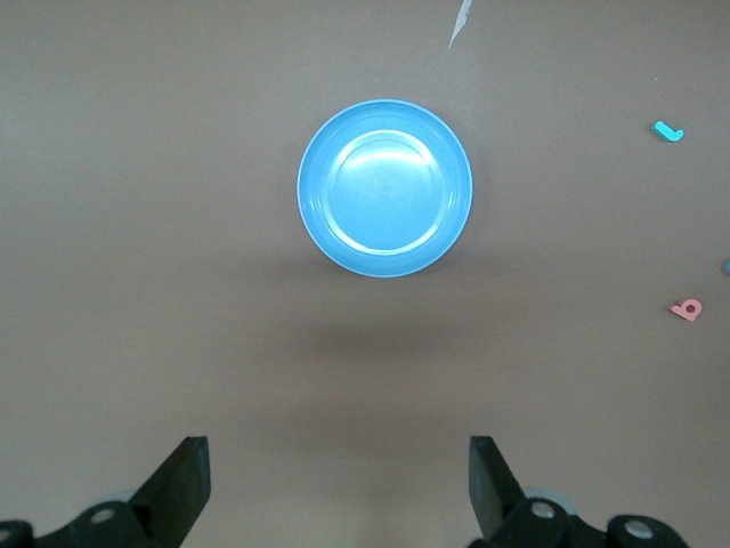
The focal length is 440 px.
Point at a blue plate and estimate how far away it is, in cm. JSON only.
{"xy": [383, 188], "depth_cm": 51.6}
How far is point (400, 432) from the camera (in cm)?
58.5
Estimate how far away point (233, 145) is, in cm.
51.6
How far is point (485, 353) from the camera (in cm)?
55.8
